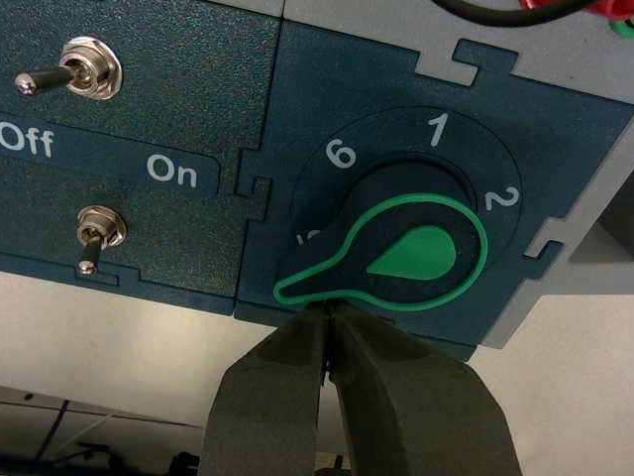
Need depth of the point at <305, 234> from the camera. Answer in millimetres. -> 143 mm
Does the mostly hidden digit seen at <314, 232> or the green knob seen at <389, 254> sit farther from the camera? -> the mostly hidden digit
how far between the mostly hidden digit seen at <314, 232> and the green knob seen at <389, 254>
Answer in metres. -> 0.033 m
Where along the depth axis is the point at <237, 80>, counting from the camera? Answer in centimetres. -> 11.6 cm
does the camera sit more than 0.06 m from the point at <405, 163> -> yes
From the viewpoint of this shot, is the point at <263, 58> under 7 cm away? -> no
